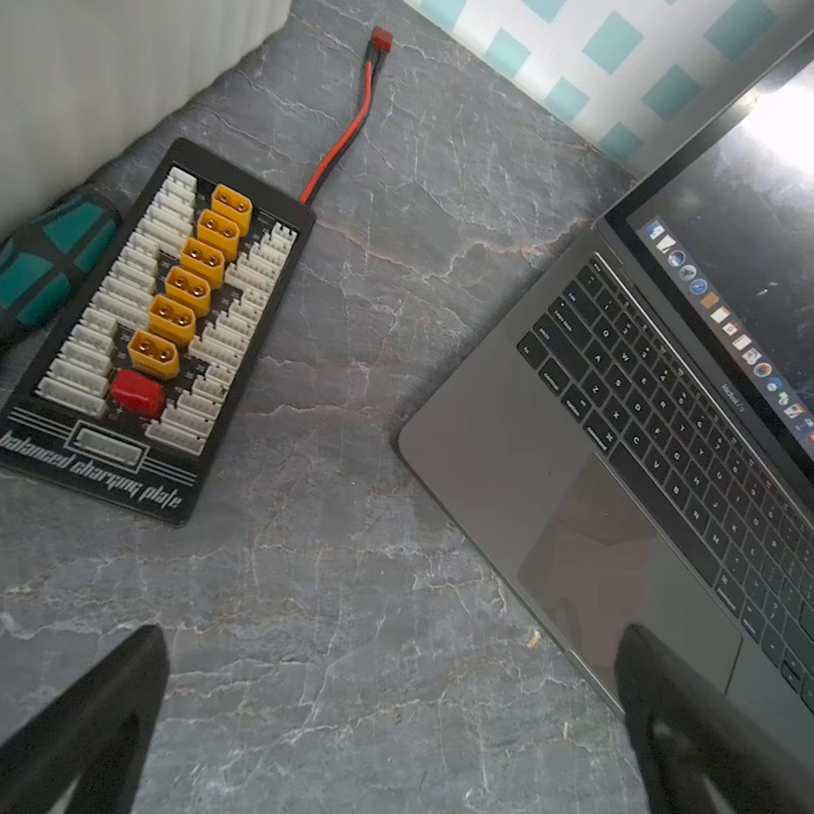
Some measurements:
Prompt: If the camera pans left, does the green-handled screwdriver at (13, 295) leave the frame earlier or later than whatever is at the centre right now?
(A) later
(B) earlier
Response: A

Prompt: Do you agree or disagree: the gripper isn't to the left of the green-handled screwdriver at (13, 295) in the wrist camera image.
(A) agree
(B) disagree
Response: A

